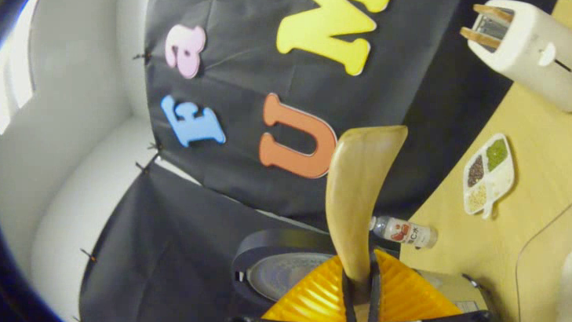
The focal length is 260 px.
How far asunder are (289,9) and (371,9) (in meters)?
0.230

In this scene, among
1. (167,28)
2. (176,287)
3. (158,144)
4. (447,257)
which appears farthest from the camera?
(158,144)

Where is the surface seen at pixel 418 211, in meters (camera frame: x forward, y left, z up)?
(0.752, -0.442, -0.204)

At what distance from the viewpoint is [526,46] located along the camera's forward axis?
17.2 centimetres

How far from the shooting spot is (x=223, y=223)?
3.262 feet

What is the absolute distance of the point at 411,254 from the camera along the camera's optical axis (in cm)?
66.5

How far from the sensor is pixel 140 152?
1209 mm

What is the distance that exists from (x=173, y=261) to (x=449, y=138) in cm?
113.5

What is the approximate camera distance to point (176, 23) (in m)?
0.732

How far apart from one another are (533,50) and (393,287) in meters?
0.346

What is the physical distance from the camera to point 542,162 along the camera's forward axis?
9.98 inches

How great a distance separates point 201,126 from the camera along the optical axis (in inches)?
37.63

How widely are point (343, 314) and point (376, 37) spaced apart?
0.646m

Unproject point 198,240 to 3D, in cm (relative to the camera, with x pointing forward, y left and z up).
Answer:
(95.3, 38.0, -36.6)

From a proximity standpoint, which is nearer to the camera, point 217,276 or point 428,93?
point 428,93

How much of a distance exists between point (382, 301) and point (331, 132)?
0.685 m

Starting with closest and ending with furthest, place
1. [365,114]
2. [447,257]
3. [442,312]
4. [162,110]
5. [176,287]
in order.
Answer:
[442,312], [447,257], [365,114], [176,287], [162,110]

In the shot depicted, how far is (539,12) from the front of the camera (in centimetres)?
13.1

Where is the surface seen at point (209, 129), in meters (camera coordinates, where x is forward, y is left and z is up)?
(0.945, 0.307, 0.134)

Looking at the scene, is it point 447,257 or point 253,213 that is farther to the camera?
point 253,213

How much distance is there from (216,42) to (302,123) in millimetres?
430

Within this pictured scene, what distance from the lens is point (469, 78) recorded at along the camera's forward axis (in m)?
0.464

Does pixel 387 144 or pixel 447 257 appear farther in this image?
pixel 447 257
